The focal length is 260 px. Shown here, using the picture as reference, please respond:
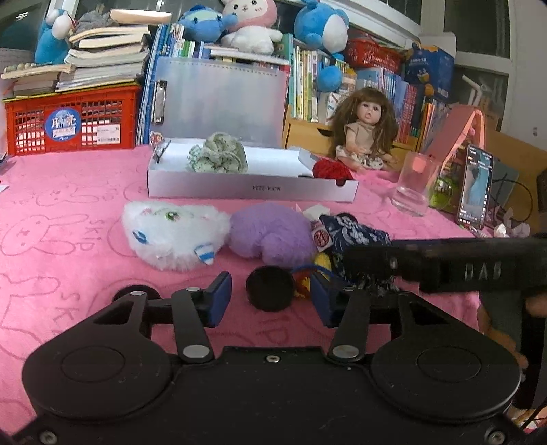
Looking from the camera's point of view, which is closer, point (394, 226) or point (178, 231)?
point (178, 231)

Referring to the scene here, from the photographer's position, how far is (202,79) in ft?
1.671

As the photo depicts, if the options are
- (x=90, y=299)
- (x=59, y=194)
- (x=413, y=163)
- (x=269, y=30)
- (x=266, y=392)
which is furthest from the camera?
(x=269, y=30)

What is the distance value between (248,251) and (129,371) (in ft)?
0.507

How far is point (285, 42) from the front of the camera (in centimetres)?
58.2

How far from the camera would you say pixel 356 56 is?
0.687 m

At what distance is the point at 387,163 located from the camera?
0.661 m

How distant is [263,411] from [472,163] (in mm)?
550

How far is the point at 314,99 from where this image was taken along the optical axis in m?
0.694

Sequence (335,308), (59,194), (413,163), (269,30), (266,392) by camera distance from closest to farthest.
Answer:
(266,392), (335,308), (59,194), (413,163), (269,30)

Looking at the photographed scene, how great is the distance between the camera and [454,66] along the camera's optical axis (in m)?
0.701

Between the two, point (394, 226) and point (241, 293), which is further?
point (394, 226)

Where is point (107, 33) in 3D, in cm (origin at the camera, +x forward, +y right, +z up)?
(35.3, -35.5, 39.2)

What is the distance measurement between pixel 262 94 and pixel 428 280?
57.5cm

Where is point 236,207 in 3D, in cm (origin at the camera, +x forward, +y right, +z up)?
(30.2, -4.3, 0.9)

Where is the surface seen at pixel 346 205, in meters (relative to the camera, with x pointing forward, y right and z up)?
(0.373, 0.111, 0.014)

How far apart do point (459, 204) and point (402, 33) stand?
2.781 ft

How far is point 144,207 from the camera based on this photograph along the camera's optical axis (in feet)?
0.604

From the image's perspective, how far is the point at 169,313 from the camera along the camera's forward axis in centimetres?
8.6

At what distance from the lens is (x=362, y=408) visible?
3.9 cm

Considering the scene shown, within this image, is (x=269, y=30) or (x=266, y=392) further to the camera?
(x=269, y=30)

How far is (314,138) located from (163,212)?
56.7cm

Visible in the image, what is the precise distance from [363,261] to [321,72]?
653mm
